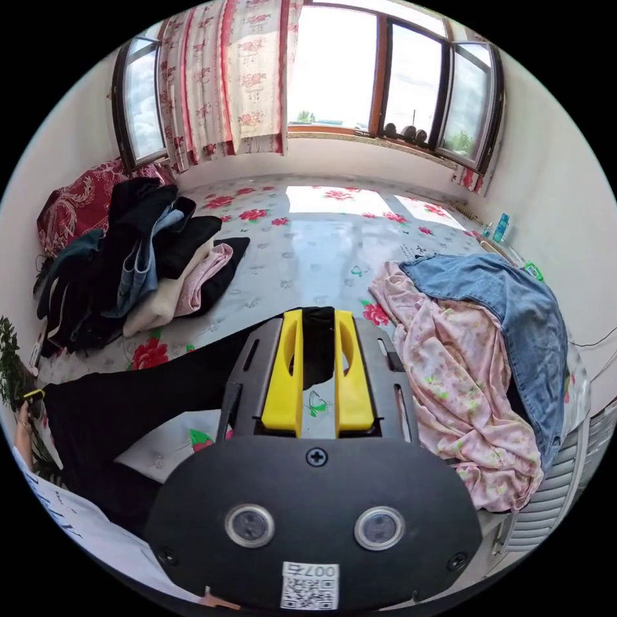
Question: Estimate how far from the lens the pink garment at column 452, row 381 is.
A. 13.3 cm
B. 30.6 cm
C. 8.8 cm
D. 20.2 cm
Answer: B. 30.6 cm

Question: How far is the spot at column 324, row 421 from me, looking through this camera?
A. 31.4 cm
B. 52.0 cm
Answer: A. 31.4 cm

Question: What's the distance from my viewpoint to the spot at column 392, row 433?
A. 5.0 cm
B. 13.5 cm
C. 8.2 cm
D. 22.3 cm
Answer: A. 5.0 cm

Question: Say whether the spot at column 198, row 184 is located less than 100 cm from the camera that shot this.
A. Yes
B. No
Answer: B. No

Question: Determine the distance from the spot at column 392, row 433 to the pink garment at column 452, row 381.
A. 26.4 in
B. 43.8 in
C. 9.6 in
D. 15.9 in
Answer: D. 15.9 in

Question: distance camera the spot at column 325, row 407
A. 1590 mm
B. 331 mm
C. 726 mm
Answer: B. 331 mm

